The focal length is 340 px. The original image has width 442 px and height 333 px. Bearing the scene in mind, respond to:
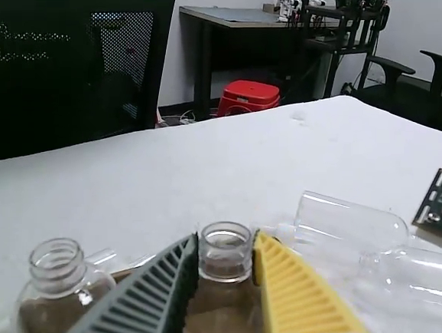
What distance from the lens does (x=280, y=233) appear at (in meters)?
0.325

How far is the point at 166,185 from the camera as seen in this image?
383 millimetres

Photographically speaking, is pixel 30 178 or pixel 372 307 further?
pixel 30 178

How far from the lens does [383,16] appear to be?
171.3 cm

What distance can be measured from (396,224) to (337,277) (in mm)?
108

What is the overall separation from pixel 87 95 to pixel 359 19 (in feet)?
4.899

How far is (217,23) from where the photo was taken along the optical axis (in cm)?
178.0

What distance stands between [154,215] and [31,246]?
0.105m

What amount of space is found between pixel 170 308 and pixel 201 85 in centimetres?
211.4

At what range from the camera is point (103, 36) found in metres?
0.481

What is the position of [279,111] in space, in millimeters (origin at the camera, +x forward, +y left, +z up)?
(596, -100, 95)

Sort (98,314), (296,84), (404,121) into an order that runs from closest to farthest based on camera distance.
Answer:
(98,314) → (404,121) → (296,84)

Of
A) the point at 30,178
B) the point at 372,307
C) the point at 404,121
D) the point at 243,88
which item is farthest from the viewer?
the point at 243,88

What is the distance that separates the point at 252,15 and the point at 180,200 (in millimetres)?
1793

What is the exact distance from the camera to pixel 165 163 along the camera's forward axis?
0.422 metres

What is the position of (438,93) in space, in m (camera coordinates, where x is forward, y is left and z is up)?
(1.639, -1.043, 0.348)

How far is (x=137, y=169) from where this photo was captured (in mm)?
405

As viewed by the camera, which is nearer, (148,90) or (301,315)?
(301,315)

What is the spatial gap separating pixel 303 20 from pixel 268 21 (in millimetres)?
189

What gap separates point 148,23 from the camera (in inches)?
20.04

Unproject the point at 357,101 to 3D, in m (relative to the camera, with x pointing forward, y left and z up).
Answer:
(0.668, -0.266, 0.126)

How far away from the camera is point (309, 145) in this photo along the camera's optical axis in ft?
1.616
